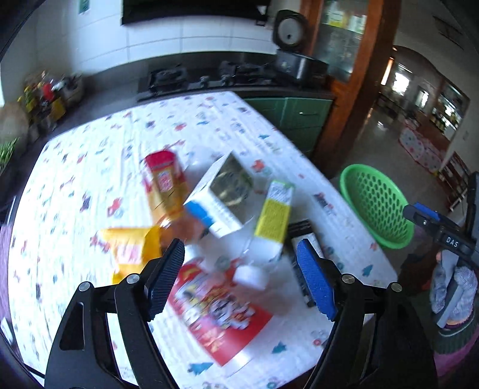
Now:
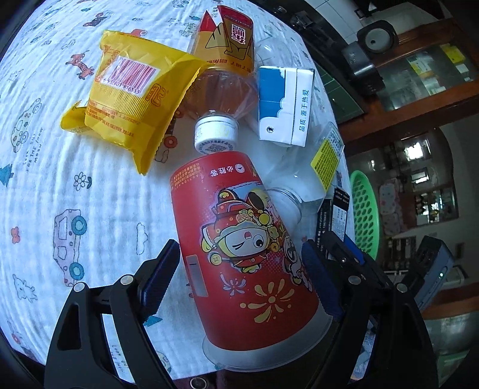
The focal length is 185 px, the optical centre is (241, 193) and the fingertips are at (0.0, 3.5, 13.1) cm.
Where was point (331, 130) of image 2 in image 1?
[272, 184]
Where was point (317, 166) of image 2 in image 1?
[262, 231]
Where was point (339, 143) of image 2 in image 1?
[284, 188]
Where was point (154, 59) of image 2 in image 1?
[134, 240]
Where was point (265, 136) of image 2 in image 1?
[220, 234]
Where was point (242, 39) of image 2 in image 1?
[168, 183]
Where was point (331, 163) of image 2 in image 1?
[279, 214]
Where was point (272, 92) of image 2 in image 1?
[200, 213]
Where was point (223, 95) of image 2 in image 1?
[179, 233]
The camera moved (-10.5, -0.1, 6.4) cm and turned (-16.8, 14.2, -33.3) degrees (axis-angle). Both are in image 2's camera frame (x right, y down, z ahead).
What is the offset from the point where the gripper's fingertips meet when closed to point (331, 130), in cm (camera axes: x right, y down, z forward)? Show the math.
Same point in image 1: (272, 184)
Lens distortion: too large to triangulate
Depth by eye: about 19.3 cm
Right of the camera: about 10.8 cm
Down from the camera: about -7.5 cm
From the fingertips = (right, down, depth) - fingertips = (10.8, -7.5, 19.3) - (0.0, 3.5, 13.1) = (10.8, -11.0, 6.2) cm
Would the fingertips close on that exact spot? no
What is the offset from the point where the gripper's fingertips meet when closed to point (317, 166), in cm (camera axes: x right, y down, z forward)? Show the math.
Same point in image 1: (262, 231)
Lens distortion: small
Without the rotation = (262, 231) rotated by (16.8, -14.2, 33.3) degrees = (209, 171)
Parallax in x = 209 - 317 = -108 px
Pixels from centre = 209 - 241 = -32 px
Depth = (focal length * move right - pixels from centre * move ahead) / parallax = (185 * (-10.5) - (-32) * 6.4) / (-108) = (-1942.5 - (-204.8)) / (-108) = -1737.7 / (-108) = 16.1 cm
Right of the camera: about 7.1 cm
Down from the camera: about -2.5 cm
From the fingertips = (right, down, depth) - fingertips = (7.1, -2.5, 16.1) - (0.0, 3.5, 13.1) = (7.1, -6.0, 3.0) cm
Would the fingertips close on that exact spot? no
